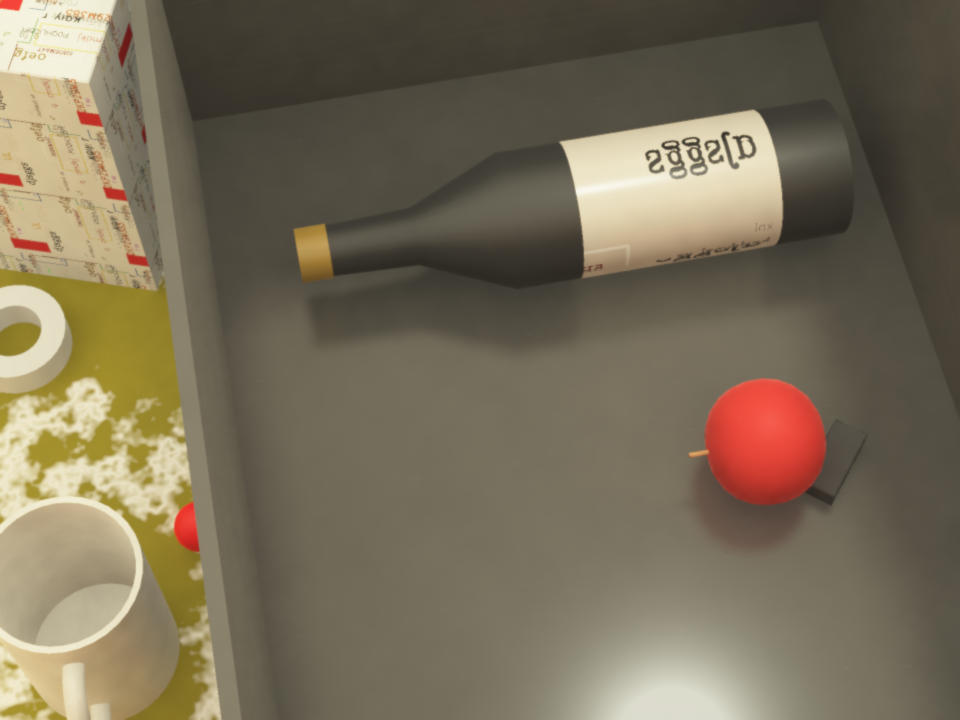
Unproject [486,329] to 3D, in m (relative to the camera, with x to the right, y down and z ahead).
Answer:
(0.004, -0.017, 0.996)

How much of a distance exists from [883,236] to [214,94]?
39.6 cm

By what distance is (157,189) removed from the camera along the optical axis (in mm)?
782

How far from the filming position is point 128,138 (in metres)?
0.916

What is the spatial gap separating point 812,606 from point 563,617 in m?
0.128

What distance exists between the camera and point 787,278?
1.011 metres

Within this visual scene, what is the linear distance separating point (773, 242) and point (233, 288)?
0.995 feet

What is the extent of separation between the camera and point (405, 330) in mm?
997

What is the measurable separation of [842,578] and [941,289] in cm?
16.6

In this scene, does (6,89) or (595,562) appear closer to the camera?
(6,89)

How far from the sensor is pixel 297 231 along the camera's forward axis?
0.967m

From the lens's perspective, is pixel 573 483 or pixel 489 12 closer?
pixel 573 483

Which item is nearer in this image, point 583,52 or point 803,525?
point 803,525

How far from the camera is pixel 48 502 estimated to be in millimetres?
833

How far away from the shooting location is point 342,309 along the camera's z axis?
3.291 ft

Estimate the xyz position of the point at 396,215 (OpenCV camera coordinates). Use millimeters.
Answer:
(-45, -78, 970)

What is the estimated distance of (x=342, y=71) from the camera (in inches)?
41.35
